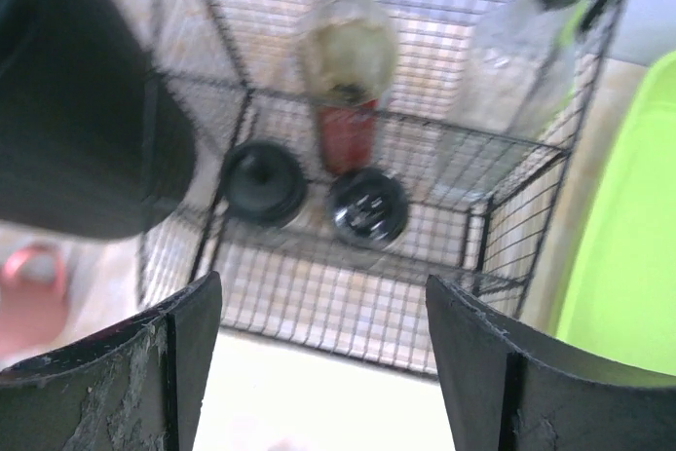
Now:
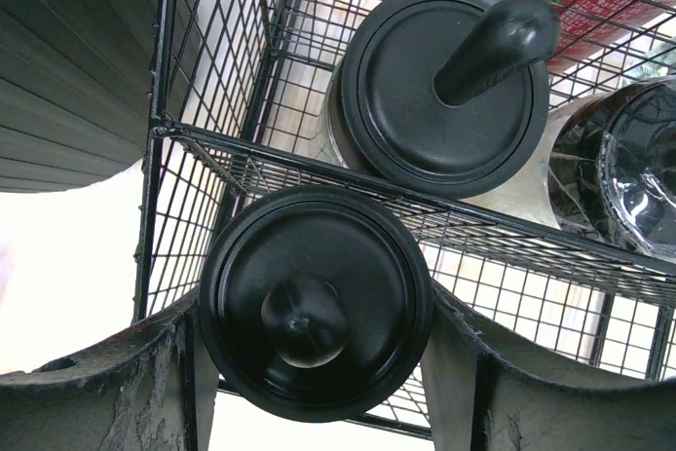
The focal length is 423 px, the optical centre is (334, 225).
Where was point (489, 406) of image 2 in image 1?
on the gripper
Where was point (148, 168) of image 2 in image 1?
[144, 209]
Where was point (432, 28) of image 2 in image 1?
[254, 152]
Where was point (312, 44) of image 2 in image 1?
hidden
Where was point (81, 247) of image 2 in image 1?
[127, 274]
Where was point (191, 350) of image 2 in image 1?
on the gripper
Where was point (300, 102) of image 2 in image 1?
hidden
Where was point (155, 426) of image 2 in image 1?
on the gripper
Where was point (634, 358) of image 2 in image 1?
hidden
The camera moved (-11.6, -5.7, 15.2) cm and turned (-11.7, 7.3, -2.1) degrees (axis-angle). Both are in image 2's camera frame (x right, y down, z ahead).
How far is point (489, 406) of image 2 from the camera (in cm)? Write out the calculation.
In image 1: it moves with the camera, so can't triangulate
Depth ≈ 7.8 cm
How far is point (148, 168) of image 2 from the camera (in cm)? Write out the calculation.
In image 1: (144, 209)
Lens distortion: small
With the camera's turn undone = (144, 209) rotated by (11.7, -7.3, 2.1) degrees = (70, 107)
Parallax in x = 70 − 148 = -78 px
Pixels from centre = 70 − 334 = -264 px
Depth = (focal length × move right − pixels from centre × move ahead) ÷ parallax = (423 × (-11.6) − (-264) × 15.2) ÷ (-78) = (-4906.8 − (-4012.8)) ÷ (-78) = -894 ÷ (-78) = 11.5 cm
